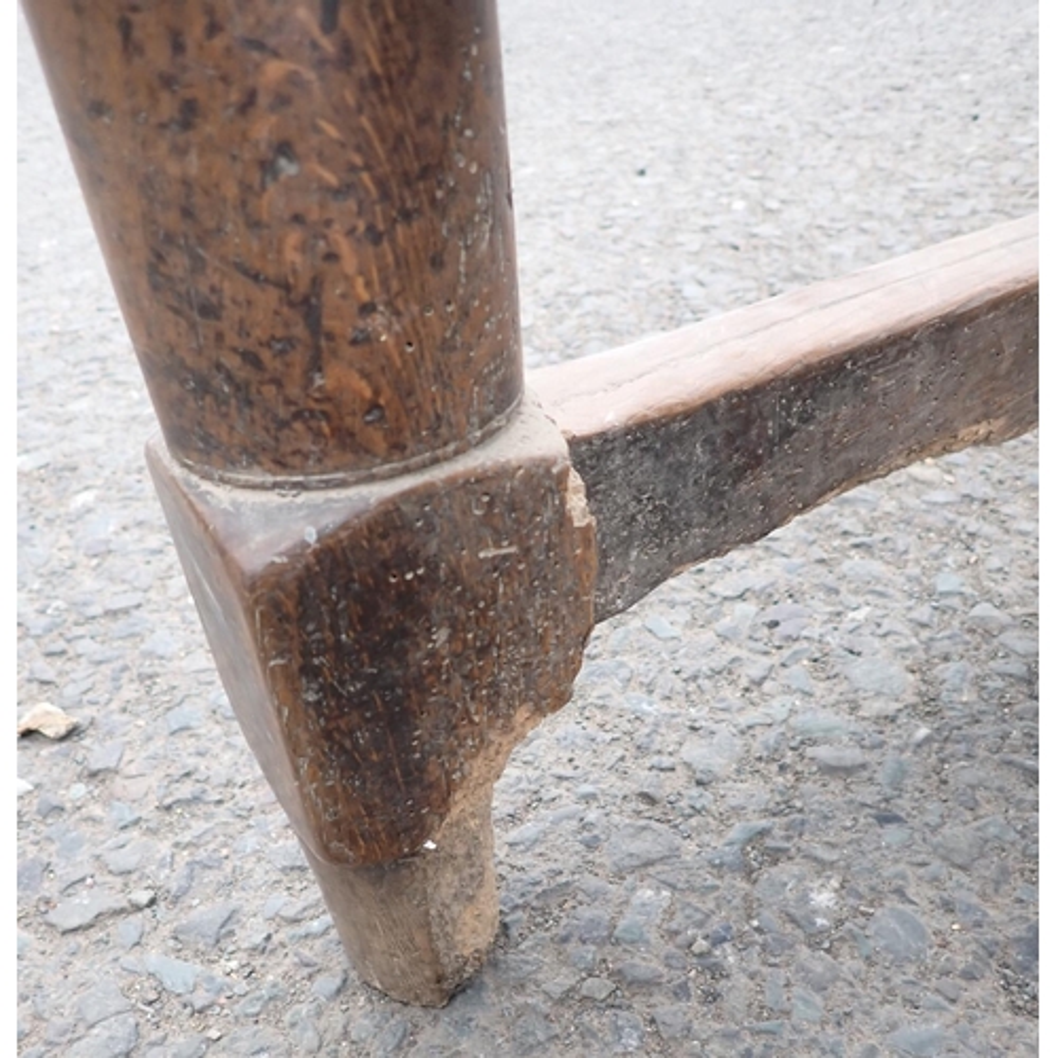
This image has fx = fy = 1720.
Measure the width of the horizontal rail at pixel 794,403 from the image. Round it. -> 5 centimeters.
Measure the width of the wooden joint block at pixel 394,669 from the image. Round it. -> 7 centimeters.
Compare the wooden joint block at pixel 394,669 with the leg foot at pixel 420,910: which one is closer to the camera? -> The wooden joint block.
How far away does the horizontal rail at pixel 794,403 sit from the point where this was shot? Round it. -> 39 centimeters.
